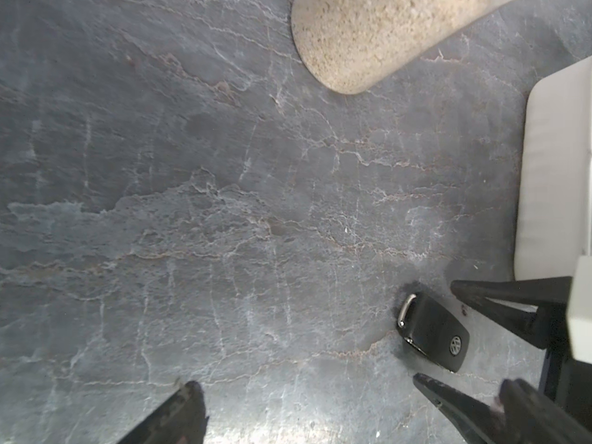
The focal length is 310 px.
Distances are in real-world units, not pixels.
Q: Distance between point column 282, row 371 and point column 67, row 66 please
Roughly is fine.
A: About 16 centimetres
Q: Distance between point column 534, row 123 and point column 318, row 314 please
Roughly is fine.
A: About 27 centimetres
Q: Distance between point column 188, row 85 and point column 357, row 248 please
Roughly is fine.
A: About 12 centimetres
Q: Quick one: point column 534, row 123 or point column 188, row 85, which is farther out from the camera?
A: Point column 534, row 123
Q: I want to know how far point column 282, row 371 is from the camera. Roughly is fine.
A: About 17 centimetres
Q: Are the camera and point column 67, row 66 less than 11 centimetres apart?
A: No
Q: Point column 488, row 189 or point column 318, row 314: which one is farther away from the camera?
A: Point column 488, row 189
